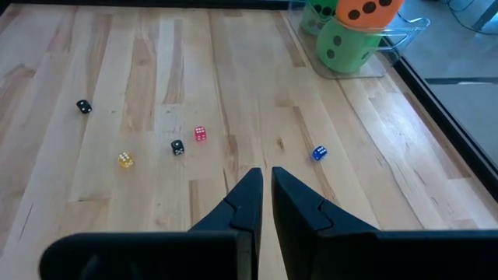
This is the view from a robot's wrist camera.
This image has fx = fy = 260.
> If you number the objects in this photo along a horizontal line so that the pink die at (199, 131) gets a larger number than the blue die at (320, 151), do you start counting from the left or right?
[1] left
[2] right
[2] right
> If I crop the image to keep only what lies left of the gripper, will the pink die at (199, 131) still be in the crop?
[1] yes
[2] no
[1] yes
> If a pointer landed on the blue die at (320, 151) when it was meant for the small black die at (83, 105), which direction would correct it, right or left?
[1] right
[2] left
[2] left
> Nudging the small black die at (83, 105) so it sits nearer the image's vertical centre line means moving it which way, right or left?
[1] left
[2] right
[2] right
